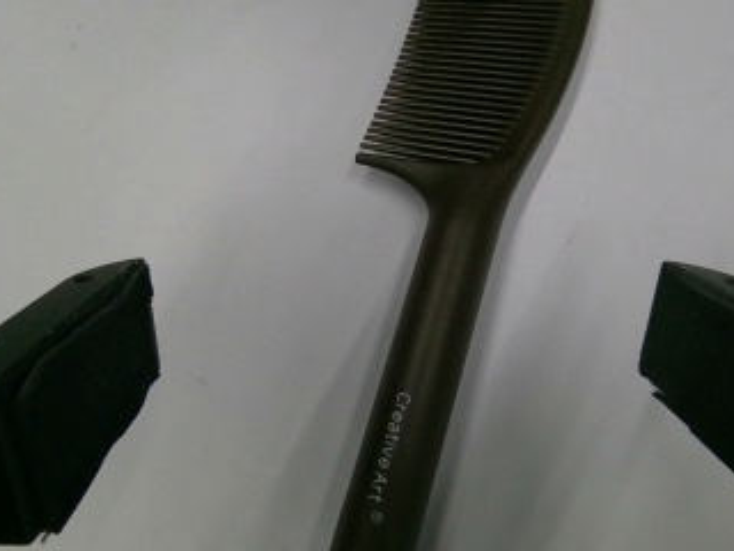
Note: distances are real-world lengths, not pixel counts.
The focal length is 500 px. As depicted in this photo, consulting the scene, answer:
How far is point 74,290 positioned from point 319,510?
0.08m

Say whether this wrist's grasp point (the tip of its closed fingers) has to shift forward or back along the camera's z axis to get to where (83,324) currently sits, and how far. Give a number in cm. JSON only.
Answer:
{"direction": "back", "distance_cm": 4.2}

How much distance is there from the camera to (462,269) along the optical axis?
12.5 centimetres

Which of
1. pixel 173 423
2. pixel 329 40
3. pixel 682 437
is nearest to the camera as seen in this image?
pixel 682 437

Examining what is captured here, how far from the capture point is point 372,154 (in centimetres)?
14.4

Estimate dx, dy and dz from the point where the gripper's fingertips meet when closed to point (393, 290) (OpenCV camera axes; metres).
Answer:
(-0.002, -0.002, 0.024)

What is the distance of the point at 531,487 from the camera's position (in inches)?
4.66

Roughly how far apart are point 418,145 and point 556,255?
0.157ft

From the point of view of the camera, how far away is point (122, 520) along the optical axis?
133 mm

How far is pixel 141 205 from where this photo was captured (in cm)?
15.8

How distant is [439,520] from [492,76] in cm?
11.9

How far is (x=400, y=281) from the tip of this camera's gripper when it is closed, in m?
0.03

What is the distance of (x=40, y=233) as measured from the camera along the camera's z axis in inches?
6.39

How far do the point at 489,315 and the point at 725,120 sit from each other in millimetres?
82

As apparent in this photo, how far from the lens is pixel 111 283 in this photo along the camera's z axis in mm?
81

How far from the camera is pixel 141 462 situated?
137 millimetres

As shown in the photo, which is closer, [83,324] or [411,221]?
[83,324]

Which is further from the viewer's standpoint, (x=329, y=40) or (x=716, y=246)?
(x=329, y=40)

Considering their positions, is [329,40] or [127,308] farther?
[329,40]

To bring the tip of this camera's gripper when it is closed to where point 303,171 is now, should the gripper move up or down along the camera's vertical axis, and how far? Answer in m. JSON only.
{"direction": "up", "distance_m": 0.038}

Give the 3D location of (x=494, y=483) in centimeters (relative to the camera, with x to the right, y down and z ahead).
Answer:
(3.1, 5.0, 12.0)

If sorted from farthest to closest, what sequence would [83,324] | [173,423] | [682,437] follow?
1. [173,423]
2. [682,437]
3. [83,324]

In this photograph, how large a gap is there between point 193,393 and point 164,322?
24mm

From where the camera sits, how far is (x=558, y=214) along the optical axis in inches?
5.26

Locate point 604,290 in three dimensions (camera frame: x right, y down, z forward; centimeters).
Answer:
(6.1, 0.4, 12.7)

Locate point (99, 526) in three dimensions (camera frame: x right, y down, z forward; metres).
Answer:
(-0.073, 0.069, 0.134)

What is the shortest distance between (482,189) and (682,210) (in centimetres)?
5.2
